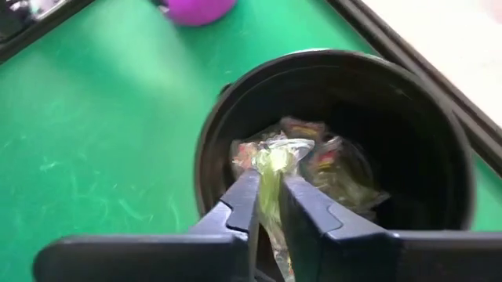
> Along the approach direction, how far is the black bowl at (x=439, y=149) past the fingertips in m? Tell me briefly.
Close to 0.036 metres.
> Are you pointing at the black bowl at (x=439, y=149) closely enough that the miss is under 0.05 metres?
no
